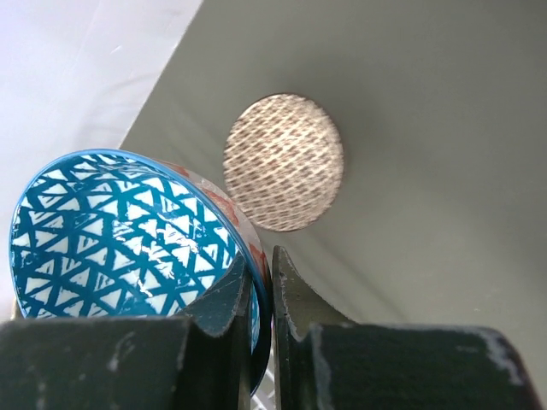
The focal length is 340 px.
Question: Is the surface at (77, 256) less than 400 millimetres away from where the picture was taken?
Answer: Yes

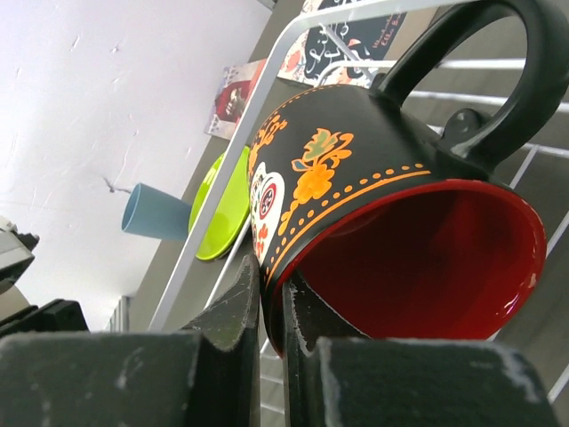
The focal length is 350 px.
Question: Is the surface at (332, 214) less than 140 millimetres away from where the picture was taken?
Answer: Yes

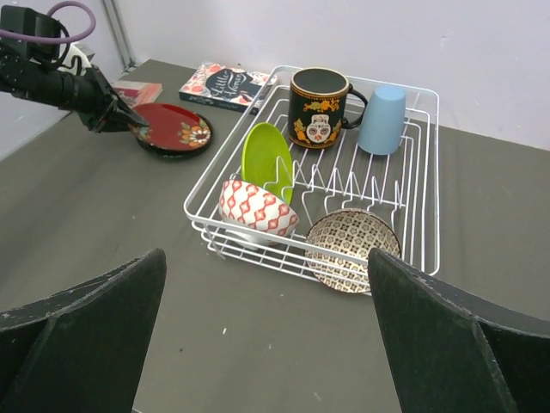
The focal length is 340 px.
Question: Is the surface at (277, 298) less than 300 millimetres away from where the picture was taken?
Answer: No

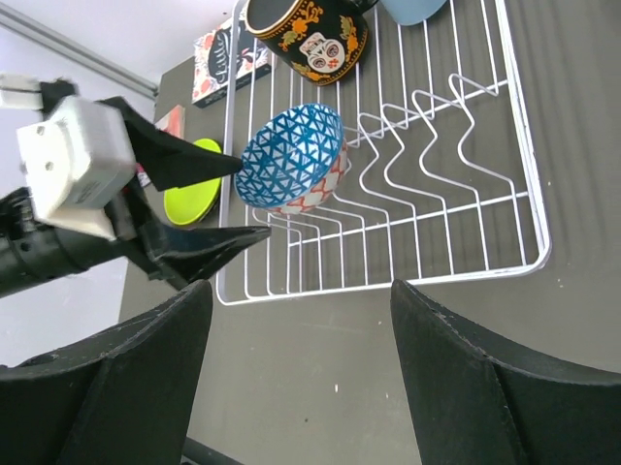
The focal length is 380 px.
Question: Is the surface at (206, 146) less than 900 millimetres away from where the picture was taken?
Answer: Yes

